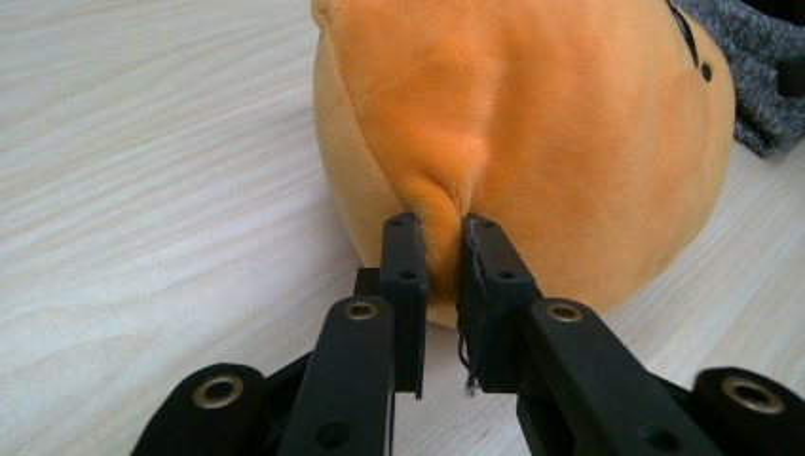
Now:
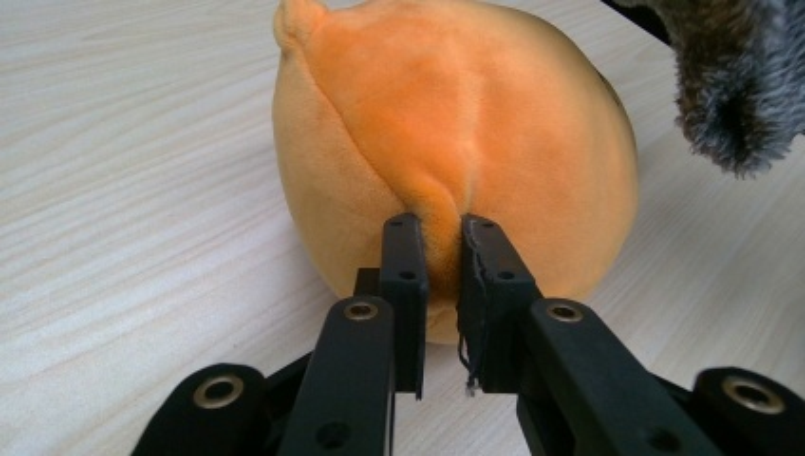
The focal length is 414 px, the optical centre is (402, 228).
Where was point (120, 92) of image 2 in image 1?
[205, 33]
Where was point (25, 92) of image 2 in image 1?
[118, 30]
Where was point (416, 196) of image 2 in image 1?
moved
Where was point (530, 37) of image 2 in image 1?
out of view
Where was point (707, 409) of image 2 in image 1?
on the gripper
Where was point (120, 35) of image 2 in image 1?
out of view
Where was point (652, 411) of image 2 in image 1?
on the gripper
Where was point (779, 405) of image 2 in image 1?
on the gripper
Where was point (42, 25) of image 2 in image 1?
out of view
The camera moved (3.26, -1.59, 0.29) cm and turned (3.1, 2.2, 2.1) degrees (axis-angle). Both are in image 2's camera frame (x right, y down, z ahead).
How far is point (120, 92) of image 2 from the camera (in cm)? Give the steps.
In image 1: (205, 33)
Lens distortion: small
Corrected for the turn = (205, 33) rotated by (-3.1, -2.2, -2.1) degrees = (183, 64)
Shift in x = 183 - 120 = 63 px
Pixels from centre = 183 - 402 = -219 px
Depth = (focal length * move right - pixels from centre * move ahead) / shift = (414 * 3.26 - (-219) * 0.29) / 63 = (1349.64 - (-63.51)) / 63 = 1413.15 / 63 = 22.4 cm
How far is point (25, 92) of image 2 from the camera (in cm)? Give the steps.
In image 1: (118, 30)
Lens distortion: small
Corrected for the turn = (118, 30) rotated by (-3.1, -2.2, -2.1) degrees = (94, 63)
Shift in x = 94 - 25 = 69 px
Pixels from centre = 94 - 402 = -308 px
Depth = (focal length * move right - pixels from centre * move ahead) / shift = (414 * 3.26 - (-308) * 0.29) / 69 = (1349.64 - (-89.32)) / 69 = 1438.96 / 69 = 20.9 cm
